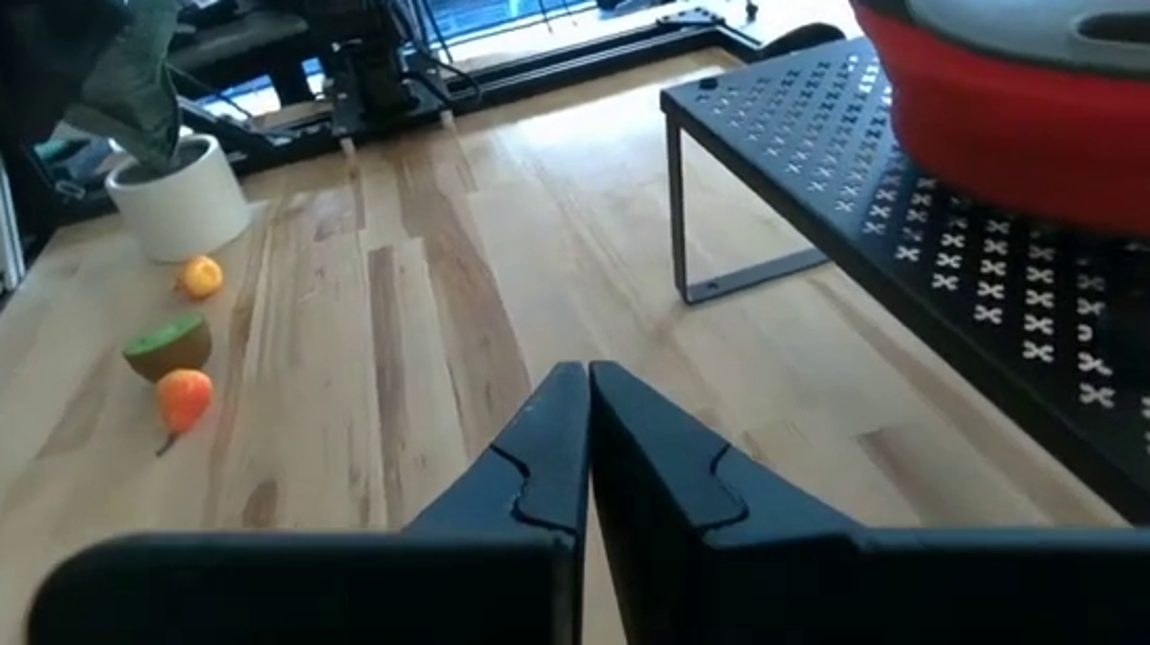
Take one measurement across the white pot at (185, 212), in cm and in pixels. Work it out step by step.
True span: about 9.7 cm
Edge pixels: (126, 228), (232, 174)
Apparent span = sqrt((232 - 126)^2 + (228 - 174)^2) = 119 px
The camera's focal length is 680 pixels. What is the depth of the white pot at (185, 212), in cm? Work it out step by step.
Distance = focal length * true span / apparent span = 680 * 9.7 / 119 = 55.4 cm
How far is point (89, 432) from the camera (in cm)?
42.3
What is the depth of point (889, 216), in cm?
22.4
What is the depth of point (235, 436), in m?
0.395
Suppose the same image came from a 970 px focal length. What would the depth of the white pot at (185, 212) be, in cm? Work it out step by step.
Distance = focal length * true span / apparent span = 970 * 9.7 / 119 = 79.1 cm
